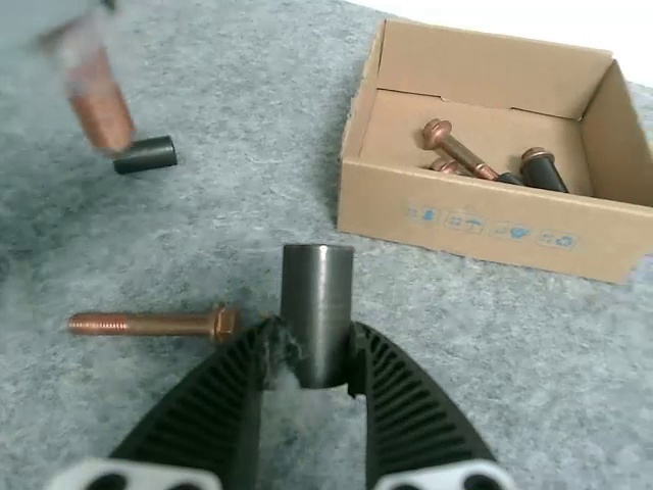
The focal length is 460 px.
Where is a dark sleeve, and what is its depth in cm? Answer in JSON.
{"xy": [318, 311], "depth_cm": 12.3}
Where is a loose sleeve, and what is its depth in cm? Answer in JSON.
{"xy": [146, 155], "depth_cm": 26.5}
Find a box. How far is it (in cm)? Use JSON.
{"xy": [490, 218], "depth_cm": 21.9}
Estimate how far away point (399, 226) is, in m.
0.235
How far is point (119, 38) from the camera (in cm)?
36.8
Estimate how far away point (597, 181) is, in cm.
28.0
